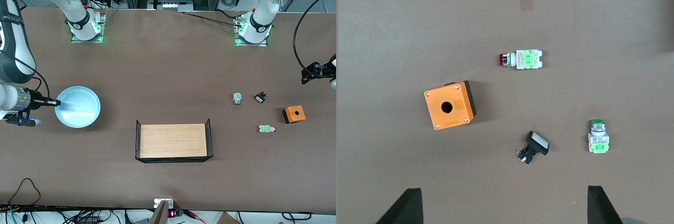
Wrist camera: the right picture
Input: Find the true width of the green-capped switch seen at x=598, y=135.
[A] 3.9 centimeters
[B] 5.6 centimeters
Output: A
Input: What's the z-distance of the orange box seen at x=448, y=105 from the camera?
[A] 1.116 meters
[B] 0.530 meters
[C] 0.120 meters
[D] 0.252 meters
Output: B
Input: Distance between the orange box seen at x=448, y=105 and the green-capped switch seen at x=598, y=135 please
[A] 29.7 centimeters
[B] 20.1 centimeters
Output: A
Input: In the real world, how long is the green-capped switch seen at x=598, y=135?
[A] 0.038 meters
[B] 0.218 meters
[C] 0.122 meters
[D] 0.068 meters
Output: D
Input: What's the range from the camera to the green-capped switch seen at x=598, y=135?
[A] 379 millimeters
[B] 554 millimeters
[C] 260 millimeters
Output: B
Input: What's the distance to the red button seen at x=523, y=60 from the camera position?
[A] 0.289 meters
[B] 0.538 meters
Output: B
